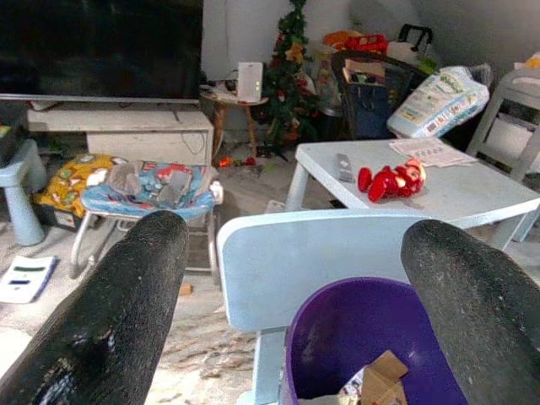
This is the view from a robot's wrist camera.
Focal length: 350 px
From the camera's viewpoint, the closer of pixel column 439, row 203 and pixel column 477, row 368 is pixel column 477, row 368.
Looking through the camera, pixel column 274, row 274 is about 51.2 centimeters away.
Of pixel column 435, row 242 and pixel column 337, row 294, the camera is closer to pixel column 435, row 242.
